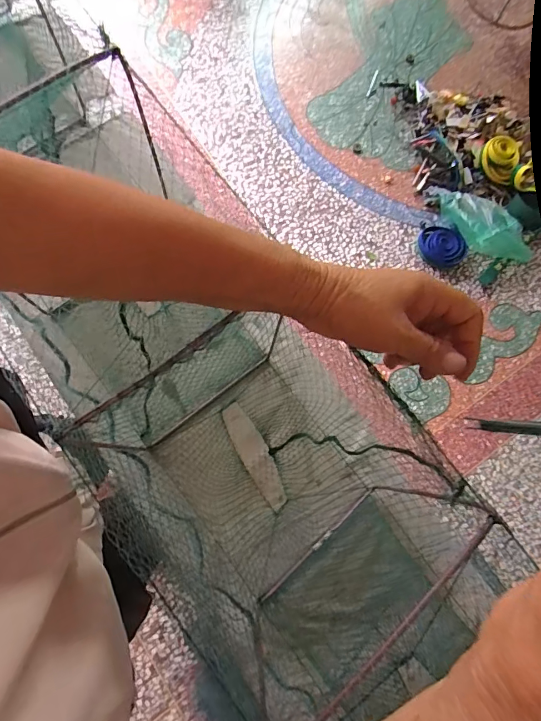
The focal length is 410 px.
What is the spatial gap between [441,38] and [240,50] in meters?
0.810

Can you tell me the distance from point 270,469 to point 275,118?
1.358 meters

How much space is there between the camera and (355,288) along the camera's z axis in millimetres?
244

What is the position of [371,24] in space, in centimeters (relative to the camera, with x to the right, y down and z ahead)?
(39.0, -129.3, 159.4)

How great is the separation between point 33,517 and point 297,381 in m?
0.346

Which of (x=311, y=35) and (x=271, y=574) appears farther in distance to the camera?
(x=311, y=35)

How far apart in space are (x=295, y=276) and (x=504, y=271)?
1.394 metres

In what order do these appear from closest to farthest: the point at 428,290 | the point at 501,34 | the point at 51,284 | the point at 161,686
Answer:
the point at 51,284 < the point at 428,290 < the point at 161,686 < the point at 501,34

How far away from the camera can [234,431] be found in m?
0.533

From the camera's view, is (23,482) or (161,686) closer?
(23,482)

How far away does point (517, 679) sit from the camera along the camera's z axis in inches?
4.09

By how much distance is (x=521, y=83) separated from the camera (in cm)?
156.4

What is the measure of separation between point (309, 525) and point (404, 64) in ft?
5.704

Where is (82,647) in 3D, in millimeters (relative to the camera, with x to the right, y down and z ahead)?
(-108, 164, 237)

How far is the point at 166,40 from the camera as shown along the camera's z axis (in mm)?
1484

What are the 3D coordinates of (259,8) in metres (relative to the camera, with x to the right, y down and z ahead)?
(-0.041, -1.337, 1.573)

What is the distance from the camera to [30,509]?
25.1 centimetres

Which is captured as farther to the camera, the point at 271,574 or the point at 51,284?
the point at 271,574

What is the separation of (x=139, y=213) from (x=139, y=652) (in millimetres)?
1197

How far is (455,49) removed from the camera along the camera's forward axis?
164.3 centimetres

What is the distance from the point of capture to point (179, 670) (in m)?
1.051

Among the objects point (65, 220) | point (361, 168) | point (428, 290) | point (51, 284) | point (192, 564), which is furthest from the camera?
point (361, 168)

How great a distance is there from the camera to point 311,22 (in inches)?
62.49
